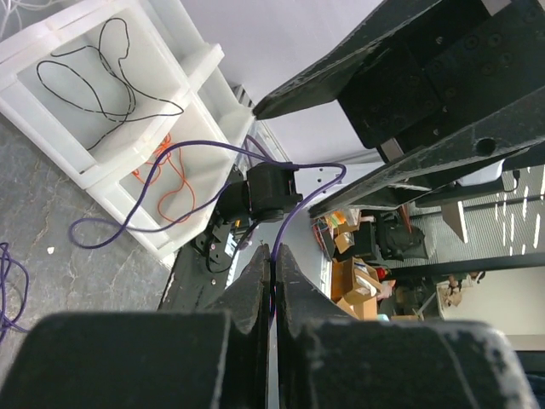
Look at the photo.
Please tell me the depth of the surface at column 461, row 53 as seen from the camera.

16.0 cm

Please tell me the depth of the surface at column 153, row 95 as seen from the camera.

43.4 cm

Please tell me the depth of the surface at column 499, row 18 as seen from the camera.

14.7 cm

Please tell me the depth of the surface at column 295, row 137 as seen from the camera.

83.9 cm

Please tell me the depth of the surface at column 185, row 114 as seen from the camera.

45.0 cm

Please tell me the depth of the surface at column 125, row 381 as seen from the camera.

2.9 cm

